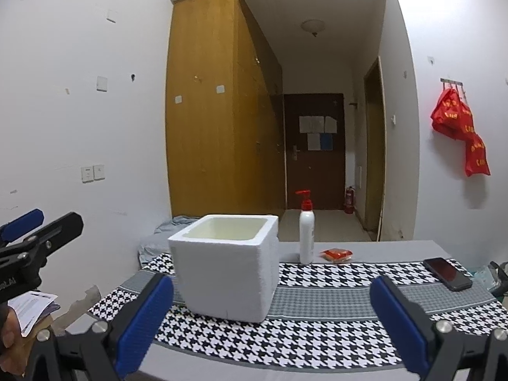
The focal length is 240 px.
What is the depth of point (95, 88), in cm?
94.9
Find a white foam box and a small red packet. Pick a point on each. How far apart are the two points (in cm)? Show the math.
White foam box: pixel (226, 257), depth ~ 37.7 cm
Small red packet: pixel (336, 256), depth ~ 63.3 cm
Difference in the image plane ~ 25.8 cm
Depth difference = 63.3 - 37.7 = 25.6 cm
Total distance = sqrt(difference in the image plane**2 + depth difference**2) = sqrt(25.8**2 + 25.6**2) = 36.3 cm
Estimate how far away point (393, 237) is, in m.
1.879
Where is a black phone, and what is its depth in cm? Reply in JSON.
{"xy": [448, 275], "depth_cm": 46.2}
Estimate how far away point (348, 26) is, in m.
2.070
